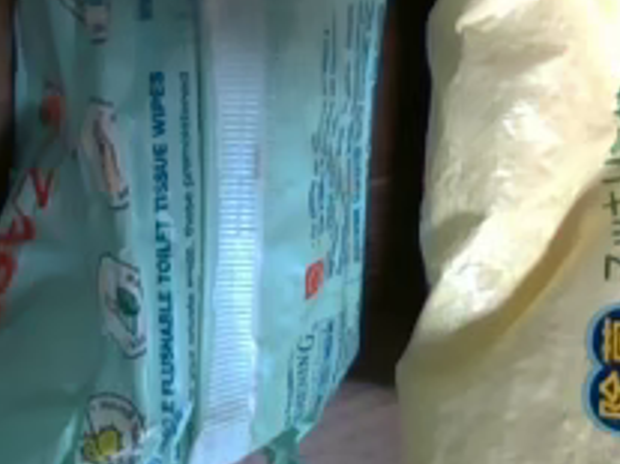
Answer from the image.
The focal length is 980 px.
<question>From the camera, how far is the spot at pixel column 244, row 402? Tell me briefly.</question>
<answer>About 13.1 cm from the camera.</answer>
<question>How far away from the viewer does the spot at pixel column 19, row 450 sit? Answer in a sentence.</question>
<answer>Its depth is about 12.1 cm.</answer>
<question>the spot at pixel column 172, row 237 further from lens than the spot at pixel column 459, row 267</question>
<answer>nope</answer>
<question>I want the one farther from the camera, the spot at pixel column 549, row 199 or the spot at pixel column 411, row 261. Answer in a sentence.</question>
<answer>The spot at pixel column 411, row 261, it's more distant.</answer>
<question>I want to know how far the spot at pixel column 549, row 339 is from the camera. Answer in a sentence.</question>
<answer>It's about 15.1 cm away.</answer>
